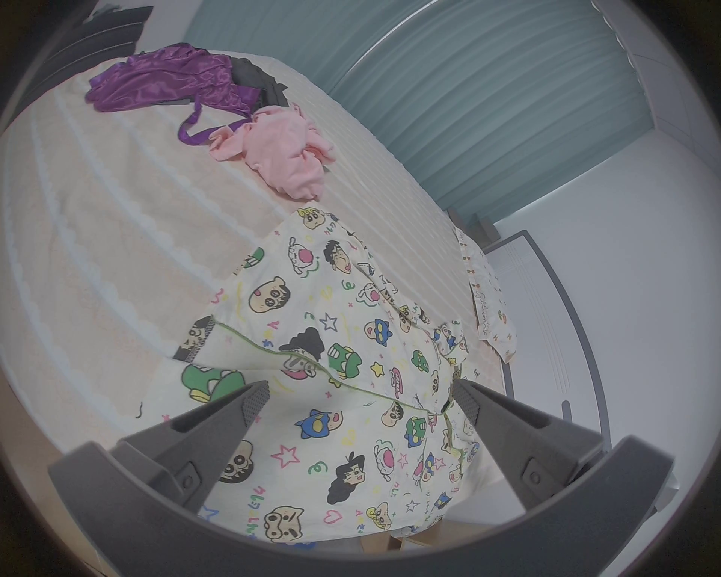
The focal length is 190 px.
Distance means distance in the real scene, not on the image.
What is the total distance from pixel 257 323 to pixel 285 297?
0.047 metres

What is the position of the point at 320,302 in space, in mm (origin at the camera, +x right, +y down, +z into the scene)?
(-50, 18, 251)

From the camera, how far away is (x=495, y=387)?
25.13 inches

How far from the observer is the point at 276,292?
21.3 cm

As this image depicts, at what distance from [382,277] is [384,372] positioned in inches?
6.50

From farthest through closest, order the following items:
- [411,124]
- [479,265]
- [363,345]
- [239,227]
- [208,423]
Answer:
1. [411,124]
2. [479,265]
3. [363,345]
4. [239,227]
5. [208,423]

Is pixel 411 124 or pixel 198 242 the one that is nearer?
pixel 198 242

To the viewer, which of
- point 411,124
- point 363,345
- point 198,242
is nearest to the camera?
point 198,242

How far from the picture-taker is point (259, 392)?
0.270 ft

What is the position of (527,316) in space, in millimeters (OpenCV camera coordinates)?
(953, 158, 880)

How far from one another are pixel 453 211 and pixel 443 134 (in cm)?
64.5

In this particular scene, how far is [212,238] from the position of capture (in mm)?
185

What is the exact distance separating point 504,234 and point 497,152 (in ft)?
2.104

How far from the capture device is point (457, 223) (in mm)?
1423

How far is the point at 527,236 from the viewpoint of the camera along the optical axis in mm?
1123

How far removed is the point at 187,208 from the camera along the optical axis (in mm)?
173

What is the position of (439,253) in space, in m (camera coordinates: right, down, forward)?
(0.314, -0.138, 0.719)

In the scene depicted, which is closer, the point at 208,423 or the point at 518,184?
the point at 208,423

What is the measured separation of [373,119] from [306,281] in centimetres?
144.2

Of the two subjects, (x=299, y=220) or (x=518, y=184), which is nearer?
(x=299, y=220)

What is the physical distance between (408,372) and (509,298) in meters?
1.094

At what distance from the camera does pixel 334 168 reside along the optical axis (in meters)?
0.439

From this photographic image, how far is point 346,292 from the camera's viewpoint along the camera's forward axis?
0.287m
